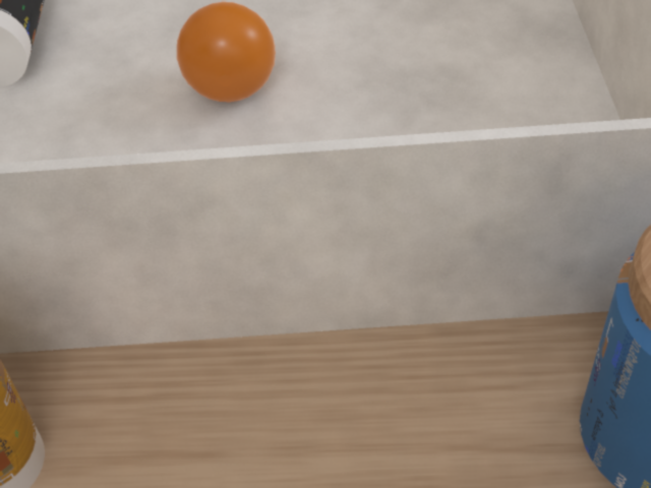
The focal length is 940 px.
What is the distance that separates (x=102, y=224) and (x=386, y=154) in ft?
0.411

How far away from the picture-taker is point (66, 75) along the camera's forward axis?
0.610 metres

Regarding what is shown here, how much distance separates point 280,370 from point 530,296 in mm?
126

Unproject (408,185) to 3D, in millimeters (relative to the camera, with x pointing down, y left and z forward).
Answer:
(-25, -35, 394)

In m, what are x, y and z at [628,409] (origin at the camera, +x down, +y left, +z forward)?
(0.064, -0.116, 0.360)

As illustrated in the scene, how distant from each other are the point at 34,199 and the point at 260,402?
0.139m

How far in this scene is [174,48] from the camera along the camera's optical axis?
0.625 meters

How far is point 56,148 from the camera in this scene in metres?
0.562

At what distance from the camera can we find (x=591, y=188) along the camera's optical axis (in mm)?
401

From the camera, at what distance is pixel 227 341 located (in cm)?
46.4

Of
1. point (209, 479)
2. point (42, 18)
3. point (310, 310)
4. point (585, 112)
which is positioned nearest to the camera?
point (209, 479)

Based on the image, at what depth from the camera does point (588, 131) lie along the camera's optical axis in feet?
1.236

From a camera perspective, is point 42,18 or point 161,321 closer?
point 161,321

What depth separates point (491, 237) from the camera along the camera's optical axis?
0.420 meters

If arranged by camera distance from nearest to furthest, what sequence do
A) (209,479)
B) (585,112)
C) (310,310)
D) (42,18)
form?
(209,479) < (310,310) < (585,112) < (42,18)

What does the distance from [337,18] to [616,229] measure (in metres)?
0.290

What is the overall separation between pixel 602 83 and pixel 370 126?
148 mm

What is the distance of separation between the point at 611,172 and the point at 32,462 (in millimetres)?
280

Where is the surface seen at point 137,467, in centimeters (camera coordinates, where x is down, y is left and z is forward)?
(10.0, 8.4, 42.0)

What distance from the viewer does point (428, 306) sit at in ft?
1.494

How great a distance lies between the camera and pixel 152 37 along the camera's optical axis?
0.634 m

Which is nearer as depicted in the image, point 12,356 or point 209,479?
point 209,479
